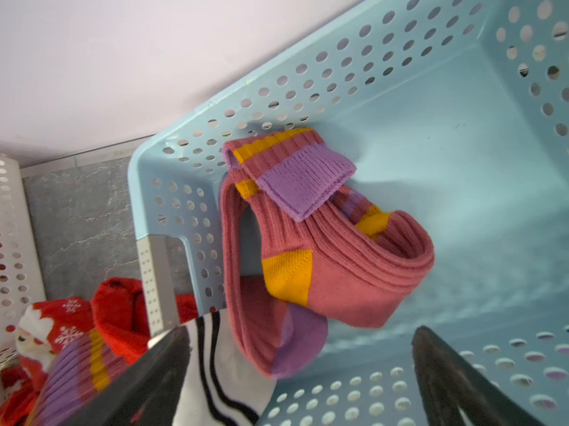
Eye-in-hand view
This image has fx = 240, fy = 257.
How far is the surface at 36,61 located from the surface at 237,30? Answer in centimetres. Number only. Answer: 15.3
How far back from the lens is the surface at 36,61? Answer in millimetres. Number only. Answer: 184
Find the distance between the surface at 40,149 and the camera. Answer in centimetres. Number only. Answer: 33.0
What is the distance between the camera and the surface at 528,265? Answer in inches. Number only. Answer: 6.1
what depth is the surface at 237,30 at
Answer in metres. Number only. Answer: 0.159
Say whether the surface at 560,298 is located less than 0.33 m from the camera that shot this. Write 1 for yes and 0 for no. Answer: 1
